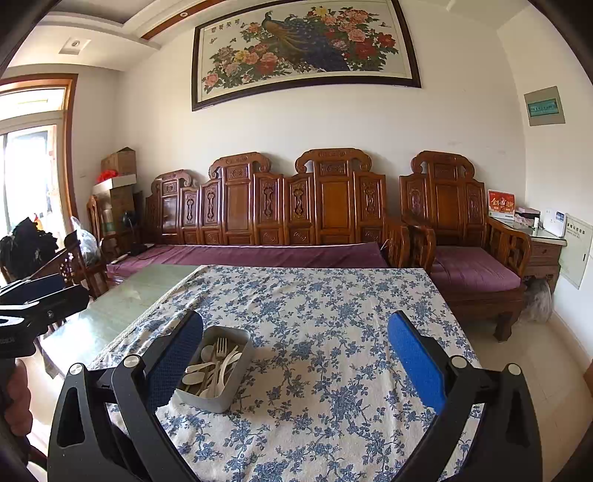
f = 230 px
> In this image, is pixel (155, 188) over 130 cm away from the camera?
Yes.
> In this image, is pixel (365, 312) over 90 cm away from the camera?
No.
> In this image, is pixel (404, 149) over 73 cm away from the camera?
Yes.
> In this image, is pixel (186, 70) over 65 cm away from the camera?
Yes.
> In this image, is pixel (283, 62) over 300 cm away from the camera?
No.
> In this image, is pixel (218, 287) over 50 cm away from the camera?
Yes.
